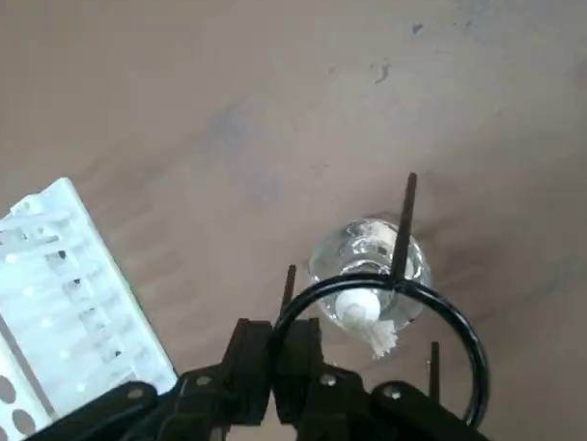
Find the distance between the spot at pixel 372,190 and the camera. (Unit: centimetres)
about 27.0 cm
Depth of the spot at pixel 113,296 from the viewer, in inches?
about 13.6 in
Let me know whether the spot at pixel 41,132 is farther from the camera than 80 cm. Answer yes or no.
no
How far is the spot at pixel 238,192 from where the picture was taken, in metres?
about 0.300 m
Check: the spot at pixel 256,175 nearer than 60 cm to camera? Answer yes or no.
yes
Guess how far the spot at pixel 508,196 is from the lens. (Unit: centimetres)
about 24.5 cm
